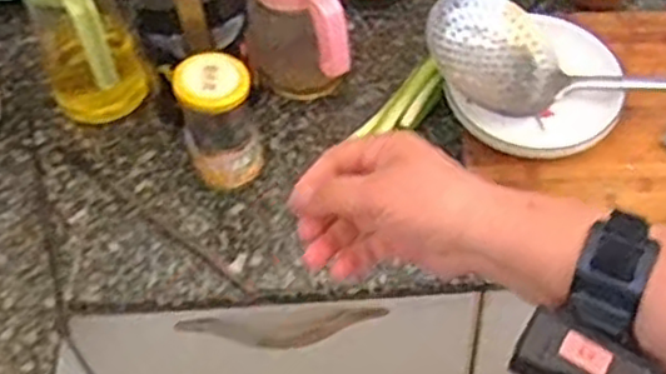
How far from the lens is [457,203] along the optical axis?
44.2 cm

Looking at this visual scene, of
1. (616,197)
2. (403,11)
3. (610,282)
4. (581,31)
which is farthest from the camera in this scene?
(403,11)

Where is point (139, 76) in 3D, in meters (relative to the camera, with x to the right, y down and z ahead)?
(-0.187, -0.111, 0.893)

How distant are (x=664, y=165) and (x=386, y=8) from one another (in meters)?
0.353

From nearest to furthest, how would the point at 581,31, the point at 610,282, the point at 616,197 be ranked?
the point at 610,282 → the point at 616,197 → the point at 581,31

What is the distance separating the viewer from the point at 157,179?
0.824 metres

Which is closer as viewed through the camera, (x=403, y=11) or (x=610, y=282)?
(x=610, y=282)

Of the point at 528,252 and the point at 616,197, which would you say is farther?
the point at 616,197

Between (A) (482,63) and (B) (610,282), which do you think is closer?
(B) (610,282)

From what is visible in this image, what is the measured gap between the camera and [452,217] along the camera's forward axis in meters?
0.441

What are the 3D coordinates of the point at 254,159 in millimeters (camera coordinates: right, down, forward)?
(-67, -26, 793)

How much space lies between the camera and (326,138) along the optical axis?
84.4 cm

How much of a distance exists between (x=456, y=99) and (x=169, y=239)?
0.279m

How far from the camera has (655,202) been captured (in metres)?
0.749

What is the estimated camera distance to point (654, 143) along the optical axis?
790mm

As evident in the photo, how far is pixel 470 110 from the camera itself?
2.580ft

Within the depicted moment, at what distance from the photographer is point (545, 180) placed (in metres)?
0.788

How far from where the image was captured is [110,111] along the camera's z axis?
892 millimetres

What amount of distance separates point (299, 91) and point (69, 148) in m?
0.215

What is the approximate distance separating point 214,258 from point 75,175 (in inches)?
6.15

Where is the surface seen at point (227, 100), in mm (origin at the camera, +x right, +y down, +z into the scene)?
(-83, -71, 717)

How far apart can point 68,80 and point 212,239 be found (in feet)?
0.673

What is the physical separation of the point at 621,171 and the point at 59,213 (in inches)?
19.84
